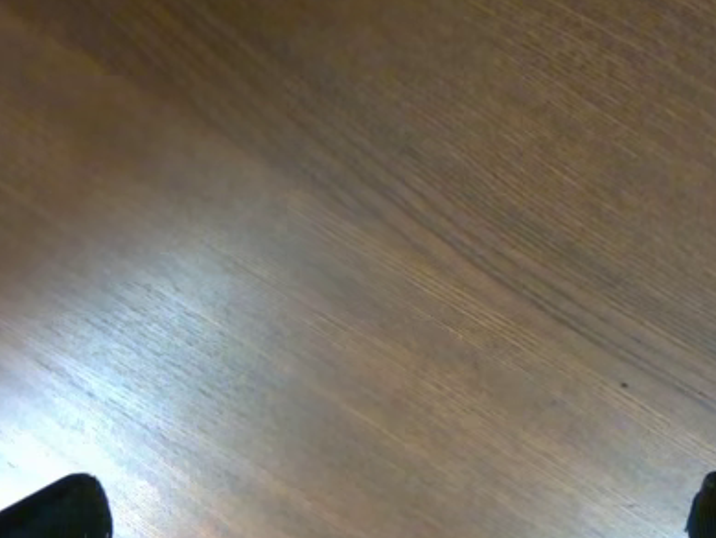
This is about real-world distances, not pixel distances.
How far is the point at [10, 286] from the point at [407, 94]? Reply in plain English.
roughly 11.1 in
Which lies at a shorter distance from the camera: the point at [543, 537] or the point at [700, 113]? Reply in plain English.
The closer one is the point at [700, 113].
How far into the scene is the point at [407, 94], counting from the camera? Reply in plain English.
About 10.9 in from the camera.
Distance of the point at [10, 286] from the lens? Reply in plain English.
It's roughly 15.4 in from the lens.
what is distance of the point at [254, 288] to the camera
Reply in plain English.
Roughly 13.1 in from the viewpoint.
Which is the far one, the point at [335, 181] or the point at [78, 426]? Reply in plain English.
I think the point at [78, 426].
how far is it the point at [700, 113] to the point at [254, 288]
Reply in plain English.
My estimate is 9.1 in.
